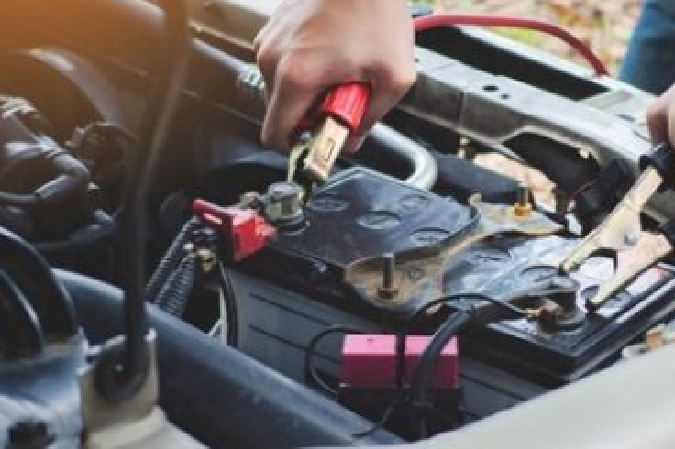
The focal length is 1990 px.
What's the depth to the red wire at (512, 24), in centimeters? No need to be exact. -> The camera is 137 centimeters from the red wire at (512, 24).
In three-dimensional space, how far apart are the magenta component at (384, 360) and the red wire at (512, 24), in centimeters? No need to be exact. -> ~44 centimeters
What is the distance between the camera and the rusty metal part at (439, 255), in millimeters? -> Around 1035 millimeters.
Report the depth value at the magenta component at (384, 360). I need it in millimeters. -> The depth is 971 millimeters.
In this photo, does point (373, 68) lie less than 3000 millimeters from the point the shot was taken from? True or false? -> True.
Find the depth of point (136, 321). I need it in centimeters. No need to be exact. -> It's about 81 centimeters away.
